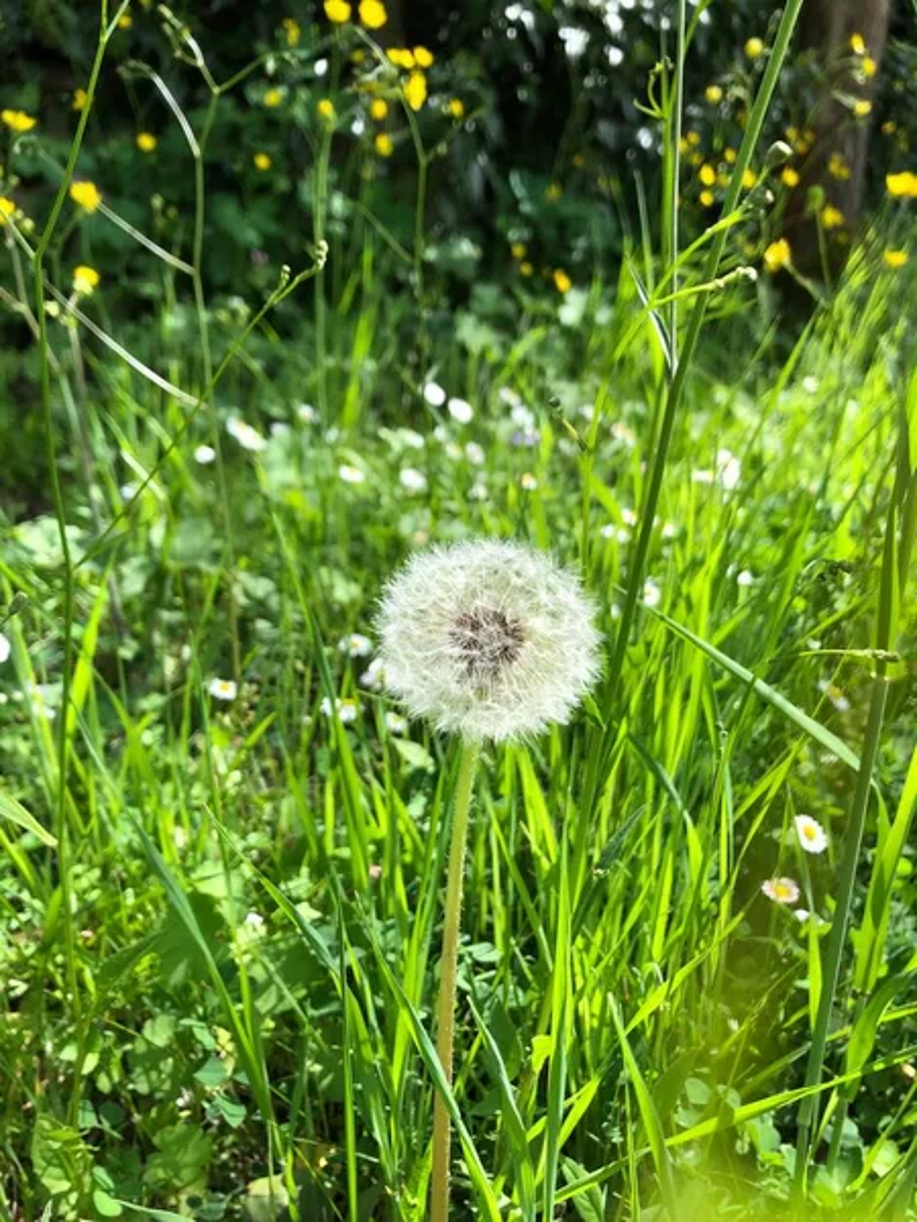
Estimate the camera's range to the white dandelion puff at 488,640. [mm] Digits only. 355
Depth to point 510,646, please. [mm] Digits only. 354
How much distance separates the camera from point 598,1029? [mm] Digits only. 398
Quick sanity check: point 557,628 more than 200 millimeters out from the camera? yes
